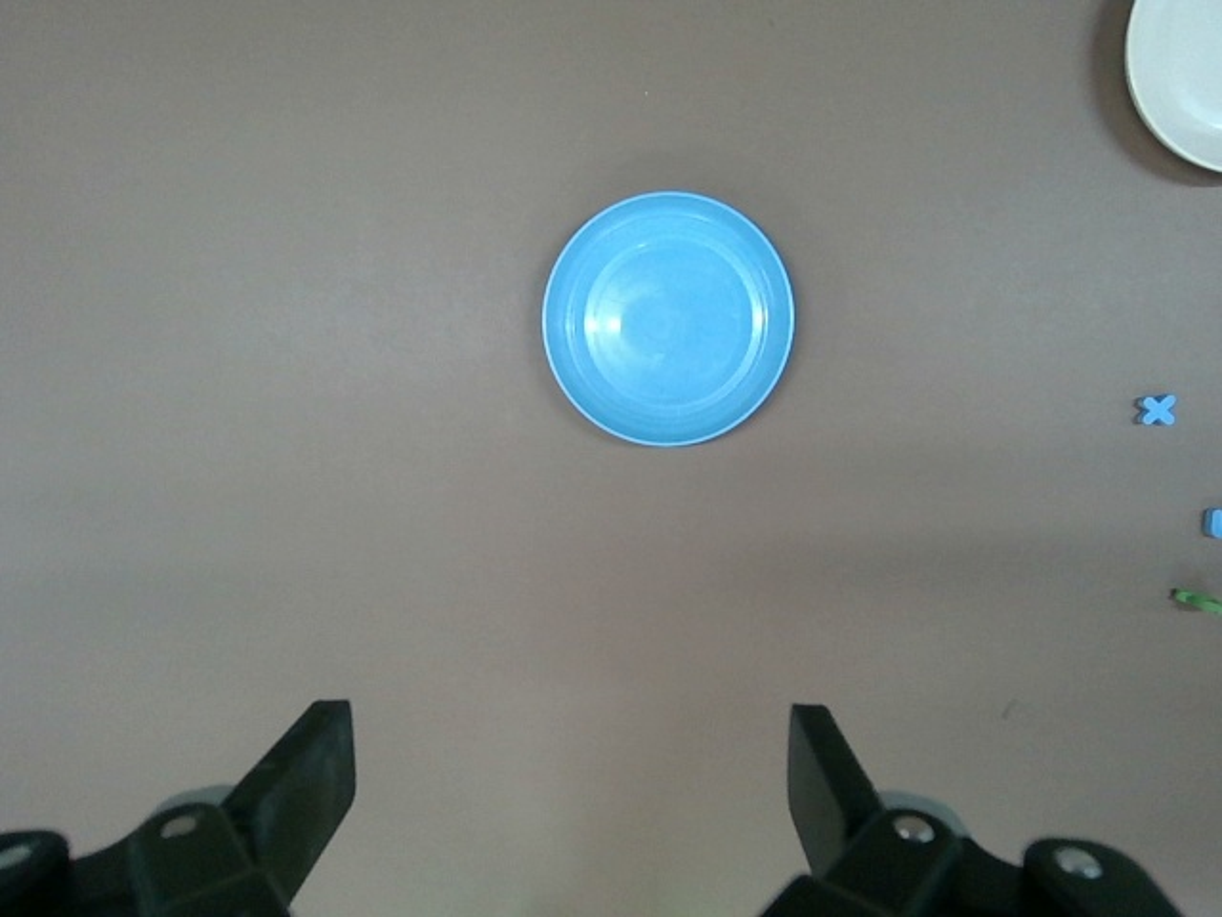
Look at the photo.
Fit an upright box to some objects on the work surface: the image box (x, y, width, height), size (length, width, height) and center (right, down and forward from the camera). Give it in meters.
1. blue plate: [542, 191, 252, 256]; [0.195, 0.194, 0.022]; [0.046, -0.111, 0.604] m

